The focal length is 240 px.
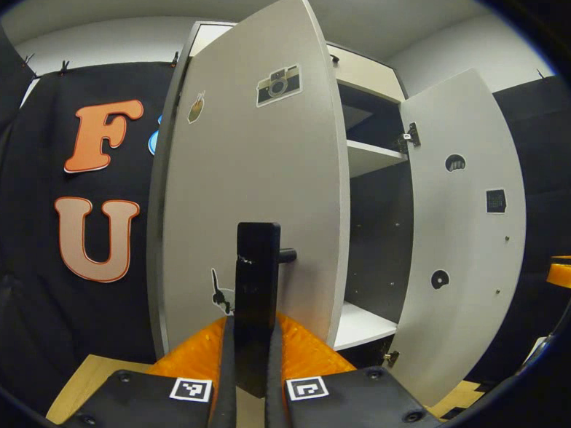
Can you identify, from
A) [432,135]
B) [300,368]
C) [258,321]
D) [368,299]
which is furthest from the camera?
[368,299]

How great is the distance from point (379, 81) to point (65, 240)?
1046 millimetres

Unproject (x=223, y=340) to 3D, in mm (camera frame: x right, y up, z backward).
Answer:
(-30, -77, -104)

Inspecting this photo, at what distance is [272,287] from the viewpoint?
115 millimetres

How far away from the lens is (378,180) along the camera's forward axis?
58.8cm

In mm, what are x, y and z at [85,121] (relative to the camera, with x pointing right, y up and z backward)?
(-675, 372, -519)

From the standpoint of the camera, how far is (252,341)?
11.0 centimetres

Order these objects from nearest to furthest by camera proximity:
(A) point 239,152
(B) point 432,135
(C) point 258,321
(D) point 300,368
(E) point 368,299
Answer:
(D) point 300,368
(C) point 258,321
(A) point 239,152
(B) point 432,135
(E) point 368,299

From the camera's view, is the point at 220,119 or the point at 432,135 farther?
the point at 432,135

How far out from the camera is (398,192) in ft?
1.699

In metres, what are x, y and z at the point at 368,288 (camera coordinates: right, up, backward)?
(0.236, -0.232, -0.590)

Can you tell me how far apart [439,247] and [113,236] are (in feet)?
2.805

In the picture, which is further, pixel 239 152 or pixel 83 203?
pixel 83 203

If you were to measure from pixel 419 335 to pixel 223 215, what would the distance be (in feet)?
1.551

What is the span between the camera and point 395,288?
1.597ft

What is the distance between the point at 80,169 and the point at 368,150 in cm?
83.1

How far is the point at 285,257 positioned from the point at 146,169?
67.5 cm

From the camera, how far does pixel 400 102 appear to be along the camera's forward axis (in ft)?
1.471

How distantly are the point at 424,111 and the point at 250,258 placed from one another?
52.8 cm

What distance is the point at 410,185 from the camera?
476 millimetres

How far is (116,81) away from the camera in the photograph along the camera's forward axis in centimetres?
55.1

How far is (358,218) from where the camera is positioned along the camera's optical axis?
0.672m

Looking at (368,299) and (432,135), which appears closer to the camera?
(432,135)
